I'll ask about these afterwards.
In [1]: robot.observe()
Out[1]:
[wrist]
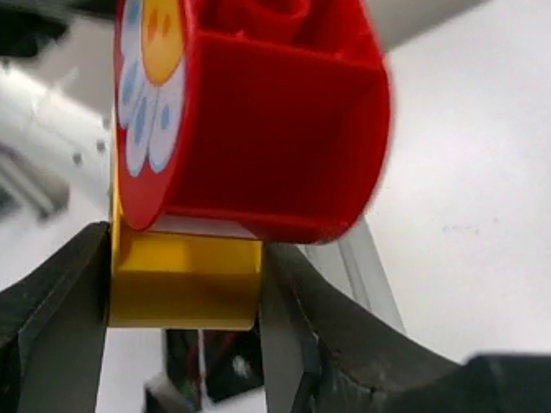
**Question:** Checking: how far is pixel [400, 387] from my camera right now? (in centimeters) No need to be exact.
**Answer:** 4

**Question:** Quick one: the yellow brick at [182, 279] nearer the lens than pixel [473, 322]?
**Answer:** yes

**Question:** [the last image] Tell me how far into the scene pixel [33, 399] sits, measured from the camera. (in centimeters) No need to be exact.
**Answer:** 8

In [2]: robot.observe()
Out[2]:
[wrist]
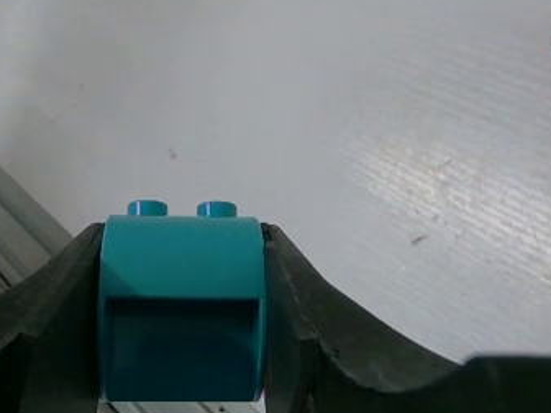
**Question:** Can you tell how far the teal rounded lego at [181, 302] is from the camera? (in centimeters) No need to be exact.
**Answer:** 12

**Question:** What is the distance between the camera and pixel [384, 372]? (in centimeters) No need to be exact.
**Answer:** 4

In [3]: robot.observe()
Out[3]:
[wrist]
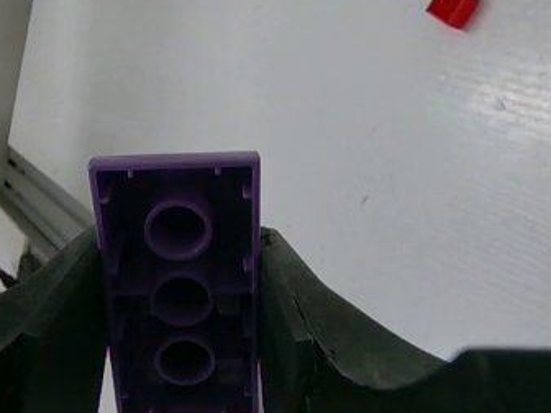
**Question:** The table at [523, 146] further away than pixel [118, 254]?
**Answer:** yes

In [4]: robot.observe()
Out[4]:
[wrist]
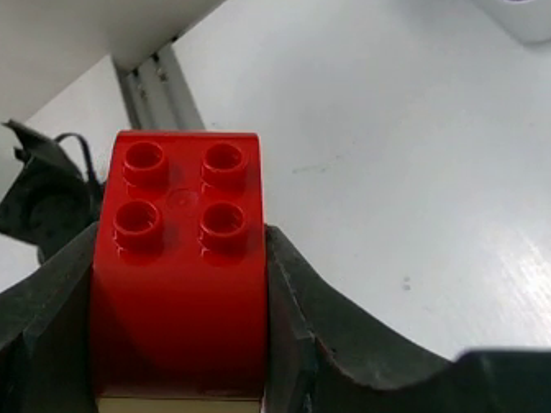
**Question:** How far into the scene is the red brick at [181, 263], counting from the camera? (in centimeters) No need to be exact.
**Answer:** 12

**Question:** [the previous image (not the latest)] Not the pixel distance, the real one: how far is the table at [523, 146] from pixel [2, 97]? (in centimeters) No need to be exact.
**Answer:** 69

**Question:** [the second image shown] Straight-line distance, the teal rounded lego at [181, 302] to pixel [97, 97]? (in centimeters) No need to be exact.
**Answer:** 35

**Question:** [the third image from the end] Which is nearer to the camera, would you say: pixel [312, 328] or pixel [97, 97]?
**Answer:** pixel [312, 328]

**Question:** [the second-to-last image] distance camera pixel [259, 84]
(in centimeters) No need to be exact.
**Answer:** 40

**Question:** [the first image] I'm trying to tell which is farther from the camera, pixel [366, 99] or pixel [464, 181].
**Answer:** pixel [464, 181]

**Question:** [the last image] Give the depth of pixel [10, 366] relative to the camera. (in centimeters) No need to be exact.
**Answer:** 7

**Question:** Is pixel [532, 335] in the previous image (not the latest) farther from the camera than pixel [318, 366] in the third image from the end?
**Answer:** yes

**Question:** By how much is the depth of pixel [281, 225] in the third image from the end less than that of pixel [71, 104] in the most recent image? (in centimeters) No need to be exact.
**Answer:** 38

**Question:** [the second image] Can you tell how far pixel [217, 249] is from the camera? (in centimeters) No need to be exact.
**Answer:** 12

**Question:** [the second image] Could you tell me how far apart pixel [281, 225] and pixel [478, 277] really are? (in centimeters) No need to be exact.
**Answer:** 10

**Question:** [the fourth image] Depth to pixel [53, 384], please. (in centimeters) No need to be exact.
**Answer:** 9

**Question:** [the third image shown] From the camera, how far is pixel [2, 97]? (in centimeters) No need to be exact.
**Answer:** 79

